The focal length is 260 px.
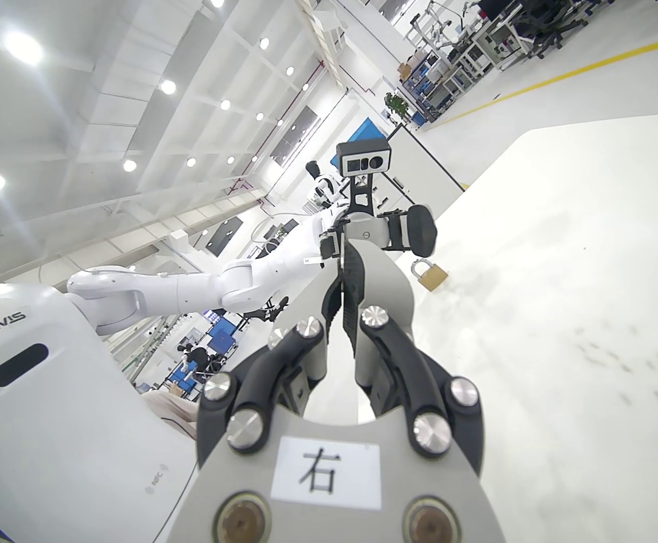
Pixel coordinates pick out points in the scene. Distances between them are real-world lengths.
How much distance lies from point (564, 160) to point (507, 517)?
1.530 ft

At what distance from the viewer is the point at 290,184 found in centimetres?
600.6

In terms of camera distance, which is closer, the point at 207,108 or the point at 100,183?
the point at 100,183

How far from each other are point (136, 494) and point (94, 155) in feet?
14.44

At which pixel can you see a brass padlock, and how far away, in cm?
(432, 275), 45.0 cm

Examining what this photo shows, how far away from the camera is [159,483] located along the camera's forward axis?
332mm

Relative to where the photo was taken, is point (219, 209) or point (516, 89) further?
point (219, 209)

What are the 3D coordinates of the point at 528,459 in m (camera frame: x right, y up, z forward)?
(0.159, -0.150, 0.191)

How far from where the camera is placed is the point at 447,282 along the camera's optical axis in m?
0.44

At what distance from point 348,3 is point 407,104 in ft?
7.30

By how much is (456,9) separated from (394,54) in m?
1.54

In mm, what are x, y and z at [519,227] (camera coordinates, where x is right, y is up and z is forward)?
(288, 66, 364)

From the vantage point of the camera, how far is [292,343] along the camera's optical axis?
7.9 cm

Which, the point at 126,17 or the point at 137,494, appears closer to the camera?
the point at 137,494

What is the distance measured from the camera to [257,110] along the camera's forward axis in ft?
17.35

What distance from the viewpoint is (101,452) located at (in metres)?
0.31

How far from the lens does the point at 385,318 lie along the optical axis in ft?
0.27

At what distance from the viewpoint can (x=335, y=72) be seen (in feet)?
17.96
